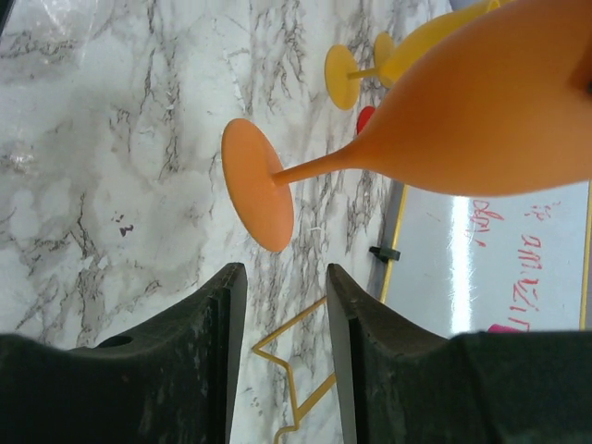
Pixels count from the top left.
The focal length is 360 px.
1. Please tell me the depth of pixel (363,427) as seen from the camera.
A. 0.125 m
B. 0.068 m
B
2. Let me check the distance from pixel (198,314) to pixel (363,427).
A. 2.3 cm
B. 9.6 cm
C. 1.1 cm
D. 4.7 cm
D
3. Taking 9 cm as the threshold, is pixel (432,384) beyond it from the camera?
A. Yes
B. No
B
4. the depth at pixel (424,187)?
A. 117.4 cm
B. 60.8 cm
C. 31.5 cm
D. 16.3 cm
D
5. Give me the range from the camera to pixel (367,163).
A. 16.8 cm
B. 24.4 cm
A
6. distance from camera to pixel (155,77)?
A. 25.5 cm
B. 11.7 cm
A
